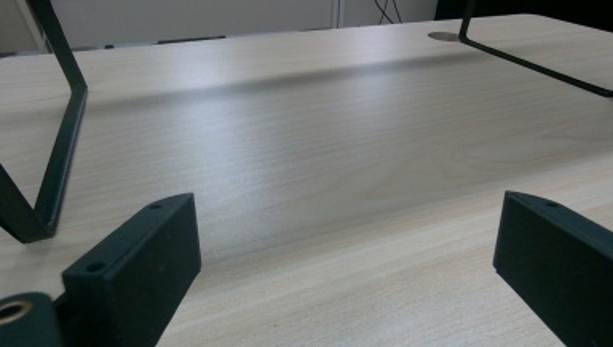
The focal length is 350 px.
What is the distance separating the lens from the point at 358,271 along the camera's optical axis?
0.188 m

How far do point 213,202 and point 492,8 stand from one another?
1577 millimetres

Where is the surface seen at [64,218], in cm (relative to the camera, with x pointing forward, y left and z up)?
(22.2, 15.2, -2.8)

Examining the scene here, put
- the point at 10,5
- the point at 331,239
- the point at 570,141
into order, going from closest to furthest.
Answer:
1. the point at 331,239
2. the point at 570,141
3. the point at 10,5

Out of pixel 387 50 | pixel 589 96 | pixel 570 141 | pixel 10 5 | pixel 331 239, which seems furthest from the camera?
pixel 10 5

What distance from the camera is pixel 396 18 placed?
171.7 centimetres

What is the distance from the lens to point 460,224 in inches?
8.50

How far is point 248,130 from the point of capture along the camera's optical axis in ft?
1.019

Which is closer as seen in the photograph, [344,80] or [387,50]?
[344,80]

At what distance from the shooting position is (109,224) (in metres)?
0.217

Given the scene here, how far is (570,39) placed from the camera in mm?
572

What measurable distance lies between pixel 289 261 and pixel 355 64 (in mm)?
325

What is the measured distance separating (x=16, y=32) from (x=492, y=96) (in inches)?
64.94

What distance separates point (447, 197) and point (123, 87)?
35.4 centimetres

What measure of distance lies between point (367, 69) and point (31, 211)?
363 mm

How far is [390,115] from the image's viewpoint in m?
0.330

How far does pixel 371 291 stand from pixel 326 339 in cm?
3.5

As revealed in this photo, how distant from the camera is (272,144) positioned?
291 millimetres

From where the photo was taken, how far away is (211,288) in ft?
0.589

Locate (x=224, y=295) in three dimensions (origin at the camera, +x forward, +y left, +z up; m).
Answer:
(0.177, 0.042, -0.062)

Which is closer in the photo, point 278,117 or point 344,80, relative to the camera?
point 278,117

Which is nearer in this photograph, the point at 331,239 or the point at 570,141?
the point at 331,239

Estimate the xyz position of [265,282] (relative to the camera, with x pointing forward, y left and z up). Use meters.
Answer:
(0.182, 0.021, -0.057)
